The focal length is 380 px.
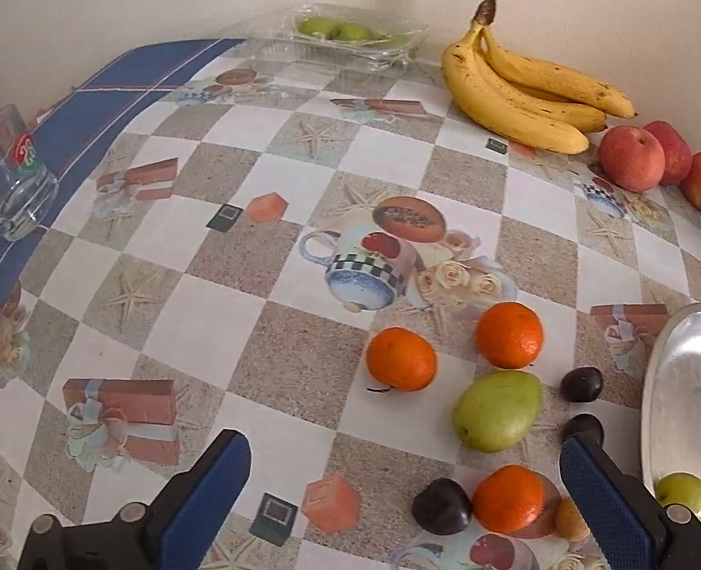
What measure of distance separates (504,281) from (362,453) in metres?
0.147

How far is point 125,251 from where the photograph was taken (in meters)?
0.251

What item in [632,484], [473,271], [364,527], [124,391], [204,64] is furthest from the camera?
[204,64]

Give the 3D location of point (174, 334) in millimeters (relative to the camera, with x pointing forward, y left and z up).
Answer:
(216, 112, -28)

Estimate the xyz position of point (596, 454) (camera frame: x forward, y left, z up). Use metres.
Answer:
(0.076, -0.065, -0.044)

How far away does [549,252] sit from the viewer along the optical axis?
0.251 m

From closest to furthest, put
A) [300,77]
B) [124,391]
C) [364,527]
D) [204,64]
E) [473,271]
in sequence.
1. [364,527]
2. [124,391]
3. [473,271]
4. [300,77]
5. [204,64]

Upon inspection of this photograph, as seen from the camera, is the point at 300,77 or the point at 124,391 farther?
the point at 300,77

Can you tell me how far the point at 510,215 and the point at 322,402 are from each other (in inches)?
7.72

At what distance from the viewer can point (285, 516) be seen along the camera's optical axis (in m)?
0.163

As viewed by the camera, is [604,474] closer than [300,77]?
Yes

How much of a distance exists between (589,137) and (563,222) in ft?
0.585

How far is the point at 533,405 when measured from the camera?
16.3 cm

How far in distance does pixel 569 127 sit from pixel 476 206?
0.151 metres

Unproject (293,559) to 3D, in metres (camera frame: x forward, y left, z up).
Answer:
(0.150, 0.034, -0.136)

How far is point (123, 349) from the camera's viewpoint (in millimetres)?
210

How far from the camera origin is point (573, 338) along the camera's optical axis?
0.710ft

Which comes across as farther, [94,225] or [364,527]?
[94,225]

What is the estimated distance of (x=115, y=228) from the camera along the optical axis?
264 mm

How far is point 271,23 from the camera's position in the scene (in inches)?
15.15

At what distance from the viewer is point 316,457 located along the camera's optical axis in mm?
181

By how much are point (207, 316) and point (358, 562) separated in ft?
0.546

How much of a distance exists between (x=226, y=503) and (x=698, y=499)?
249mm
